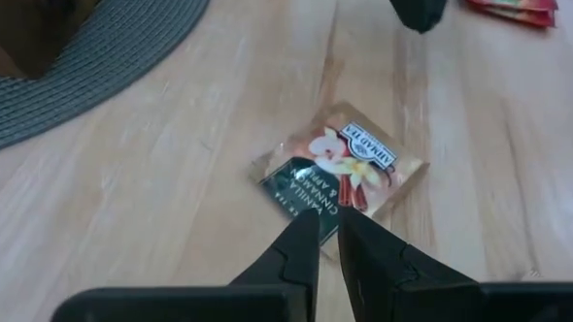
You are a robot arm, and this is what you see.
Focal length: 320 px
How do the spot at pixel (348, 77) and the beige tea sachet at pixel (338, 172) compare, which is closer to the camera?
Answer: the beige tea sachet at pixel (338, 172)
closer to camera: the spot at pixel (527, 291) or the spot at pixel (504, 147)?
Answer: the spot at pixel (527, 291)
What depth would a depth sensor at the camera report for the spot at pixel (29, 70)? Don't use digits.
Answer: seven inches
